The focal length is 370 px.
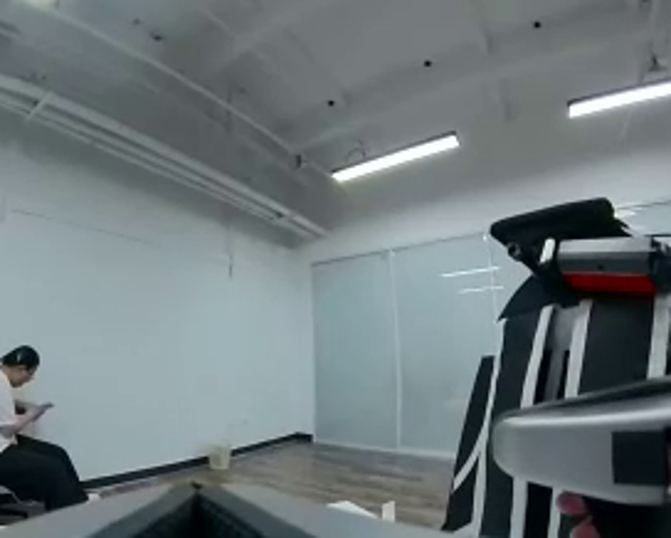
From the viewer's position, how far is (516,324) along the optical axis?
1.231 feet

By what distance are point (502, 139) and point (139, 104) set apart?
3.811 metres

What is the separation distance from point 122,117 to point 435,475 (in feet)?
14.106

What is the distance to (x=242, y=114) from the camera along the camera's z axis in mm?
2777

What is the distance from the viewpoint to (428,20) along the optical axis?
3.008 m

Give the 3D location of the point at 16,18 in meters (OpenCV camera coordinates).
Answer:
(-1.817, -1.714, 1.559)

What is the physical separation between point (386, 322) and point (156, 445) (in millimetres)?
2861

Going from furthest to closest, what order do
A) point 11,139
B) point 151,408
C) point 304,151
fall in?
1. point 304,151
2. point 151,408
3. point 11,139

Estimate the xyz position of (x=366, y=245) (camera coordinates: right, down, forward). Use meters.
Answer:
(0.379, -0.287, 4.774)

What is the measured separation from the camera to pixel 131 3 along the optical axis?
2.229 m

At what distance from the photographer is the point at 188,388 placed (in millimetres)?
3088

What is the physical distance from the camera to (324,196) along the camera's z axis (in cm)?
516.0

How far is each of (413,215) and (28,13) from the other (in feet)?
13.708

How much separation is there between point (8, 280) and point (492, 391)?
2.621 m

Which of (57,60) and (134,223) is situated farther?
(134,223)

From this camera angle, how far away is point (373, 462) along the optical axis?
3.732 meters

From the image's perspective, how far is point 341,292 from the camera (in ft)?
15.736

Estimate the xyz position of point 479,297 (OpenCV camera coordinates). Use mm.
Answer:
(1525, 276, 4108)

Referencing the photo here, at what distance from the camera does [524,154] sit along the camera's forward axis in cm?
419.3

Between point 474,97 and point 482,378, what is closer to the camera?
point 482,378

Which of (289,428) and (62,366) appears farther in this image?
(289,428)

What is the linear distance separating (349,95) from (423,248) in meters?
1.832

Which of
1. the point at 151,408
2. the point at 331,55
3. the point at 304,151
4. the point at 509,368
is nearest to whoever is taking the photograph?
the point at 509,368
